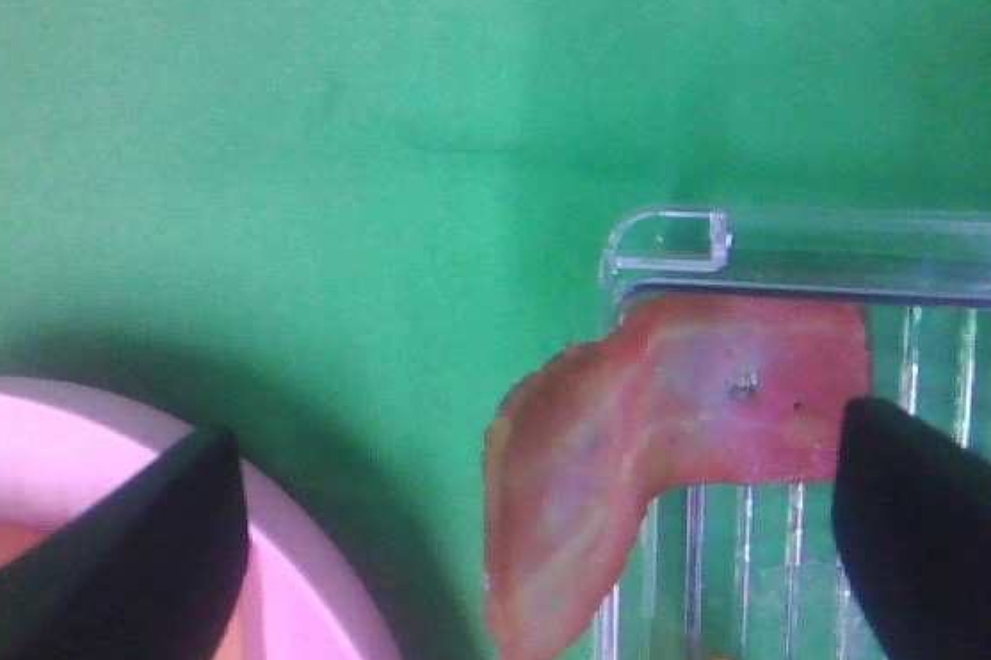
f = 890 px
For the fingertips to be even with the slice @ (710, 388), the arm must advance 7 cm.
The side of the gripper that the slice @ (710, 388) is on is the right.
